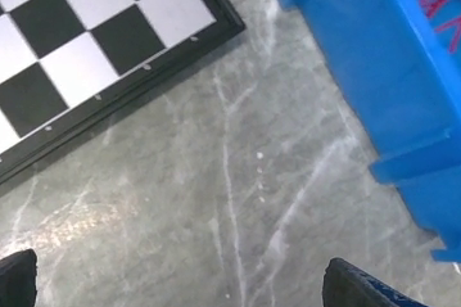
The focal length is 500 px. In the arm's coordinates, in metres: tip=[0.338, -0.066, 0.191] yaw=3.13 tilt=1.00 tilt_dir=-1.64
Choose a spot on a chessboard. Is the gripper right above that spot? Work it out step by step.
Chessboard: at (44, 10)
Spot straight below the gripper: (164, 266)
Error right in the image ~ -0.078 m
Error up in the image ~ 0.155 m
Image right, in the arm's axes = (cos(yaw), sin(yaw)) = (cos(3.13), sin(3.13)) = (-1.000, 0.012)
Image up, in the arm's axes = (-sin(yaw), cos(yaw)) = (-0.012, -1.000)
Move = error right * image right + error up * image up = -0.078 * (-1.000, 0.012) + 0.155 * (-0.012, -1.000) = (0.076, -0.156) m
Target = tip + move = (0.338, -0.066) + (0.076, -0.156) = (0.414, -0.222) m
Distance to move = sqrt(0.076**2 + (-0.156)**2) = 0.174 m
Lined up (within 0.02 m)? 0.174 >= 0.02, so no
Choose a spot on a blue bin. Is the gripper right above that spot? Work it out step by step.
Blue bin: at (441, 132)
Spot straight below the gripper: (164, 266)
Error right in the image ~ 0.135 m
Error up in the image ~ 0.069 m
Image right, in the arm's axes = (cos(yaw), sin(yaw)) = (cos(3.13), sin(3.13)) = (-1.000, 0.012)
Image up, in the arm's axes = (-sin(yaw), cos(yaw)) = (-0.012, -1.000)
Move = error right * image right + error up * image up = 0.135 * (-1.000, 0.012) + 0.069 * (-0.012, -1.000) = (-0.136, -0.067) m
Target = tip + move = (0.338, -0.066) + (-0.136, -0.067) = (0.202, -0.133) m
Distance to move = sqrt((-0.136)**2 + (-0.067)**2) = 0.152 m
Lined up (within 0.02 m)? 0.152 >= 0.02, so no
